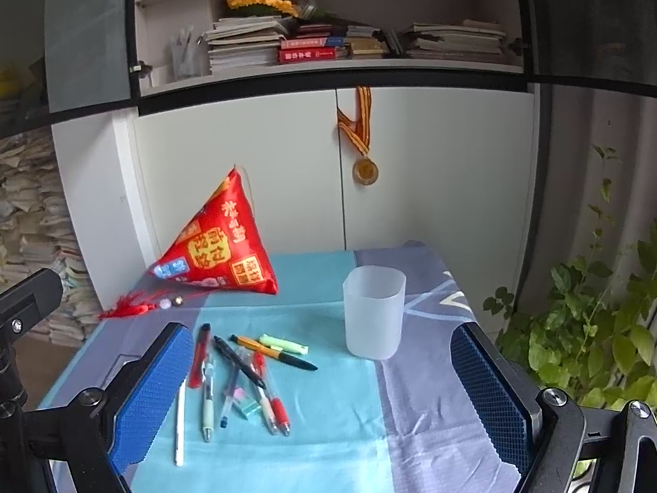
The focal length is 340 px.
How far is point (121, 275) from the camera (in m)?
0.850
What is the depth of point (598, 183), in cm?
59.4
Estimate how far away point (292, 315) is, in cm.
48.3
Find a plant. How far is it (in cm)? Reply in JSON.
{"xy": [590, 344], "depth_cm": 45.5}
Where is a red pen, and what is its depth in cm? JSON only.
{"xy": [259, 367], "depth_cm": 37.8}
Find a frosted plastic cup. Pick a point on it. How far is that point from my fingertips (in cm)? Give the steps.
Where the fingertips would meet: pixel (326, 323), depth ≈ 12.9 cm
Frosted plastic cup: pixel (364, 339), depth ≈ 38.3 cm
Ahead = object depth − fingertip depth = 38.3 − 12.9 = 25.4 cm
Right of the fingertips ≈ 4.7 cm
Down from the fingertips ≈ 9.2 cm
Distance = √(ahead² + right² + down²) = √(25.4² + 4.7² + 9.2²) = 27.4 cm
